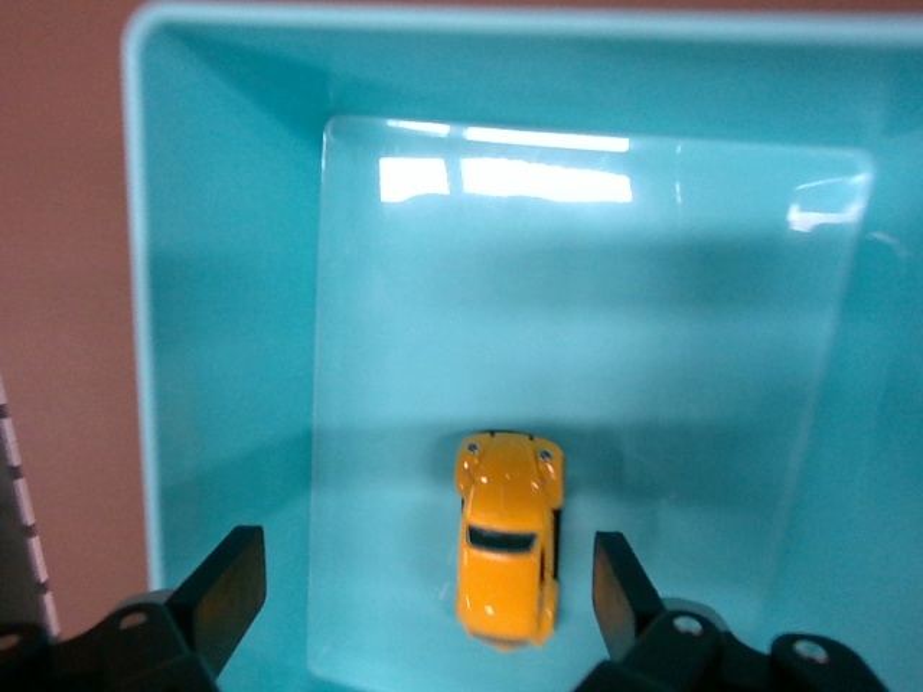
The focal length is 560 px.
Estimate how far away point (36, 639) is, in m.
0.101
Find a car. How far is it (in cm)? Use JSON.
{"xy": [508, 472], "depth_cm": 24.0}
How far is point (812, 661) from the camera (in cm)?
9.4
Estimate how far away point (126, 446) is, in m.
0.315
